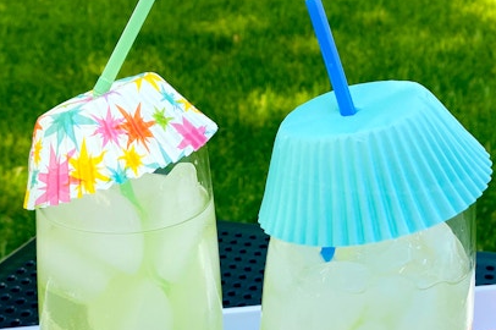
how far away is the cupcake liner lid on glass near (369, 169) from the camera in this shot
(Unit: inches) 18.2 inches.
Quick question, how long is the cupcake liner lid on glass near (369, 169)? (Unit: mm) 66 millimetres.
